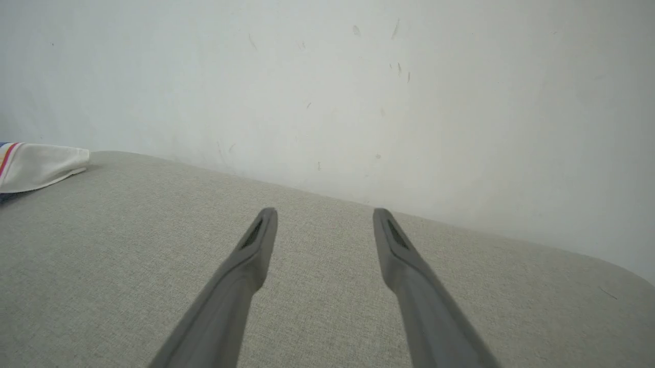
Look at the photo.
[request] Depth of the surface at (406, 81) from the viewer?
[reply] Around 0.423 metres.
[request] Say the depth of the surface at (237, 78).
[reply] The camera is 0.523 metres from the surface at (237, 78).
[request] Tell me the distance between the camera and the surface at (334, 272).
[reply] About 0.274 metres from the camera.
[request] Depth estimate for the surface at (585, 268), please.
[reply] I'd estimate 0.331 metres.
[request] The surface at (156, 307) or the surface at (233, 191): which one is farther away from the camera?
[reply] Looks like the surface at (233, 191).
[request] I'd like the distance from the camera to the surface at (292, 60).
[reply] Its depth is about 0.469 metres.
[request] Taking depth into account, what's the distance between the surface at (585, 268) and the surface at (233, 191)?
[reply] Estimated: 0.532 metres.
